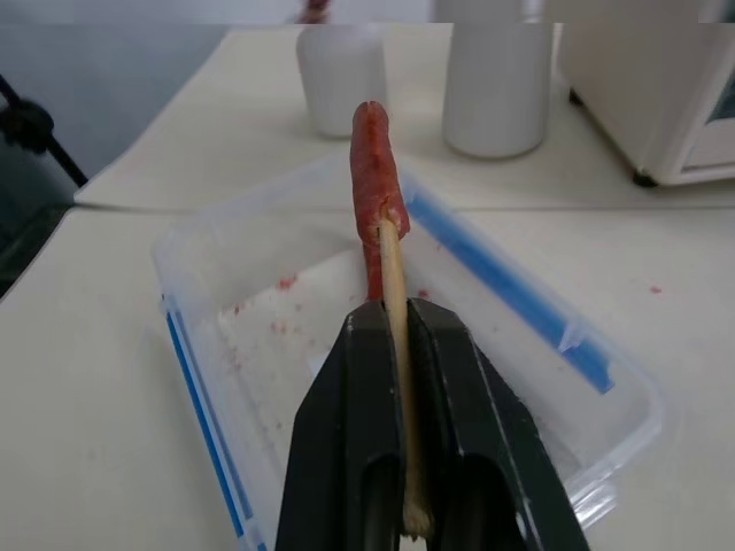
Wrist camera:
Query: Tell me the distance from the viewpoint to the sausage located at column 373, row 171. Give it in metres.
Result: 0.143 m.
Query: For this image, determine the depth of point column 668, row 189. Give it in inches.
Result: 12.1 in.
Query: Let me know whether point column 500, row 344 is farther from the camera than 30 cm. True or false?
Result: False.
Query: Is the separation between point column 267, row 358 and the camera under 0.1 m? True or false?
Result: False.
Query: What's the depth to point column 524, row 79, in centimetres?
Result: 32.2 cm.
